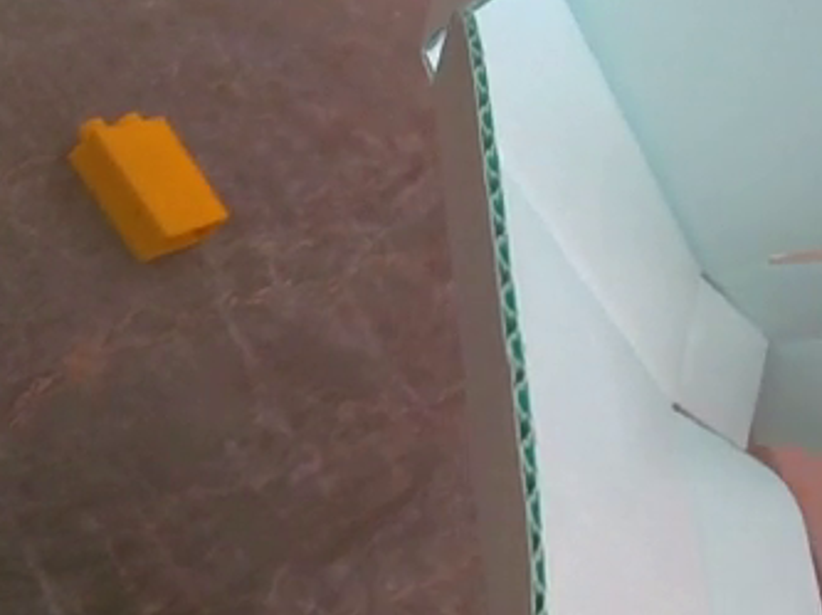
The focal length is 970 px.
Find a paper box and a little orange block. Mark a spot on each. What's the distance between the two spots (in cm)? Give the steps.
Paper box: at (803, 100), depth ≈ 19.4 cm
Little orange block: at (134, 164), depth ≈ 29.5 cm
Offset across the image ≈ 17.4 cm
Depth offset = 29.5 - 19.4 = 10.1 cm
Total distance = √(offset across the image² + depth offset²) = √(17.4² + 10.1²) = 20.1 cm
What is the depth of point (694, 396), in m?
0.242
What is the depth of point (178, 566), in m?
0.265
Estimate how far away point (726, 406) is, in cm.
26.0
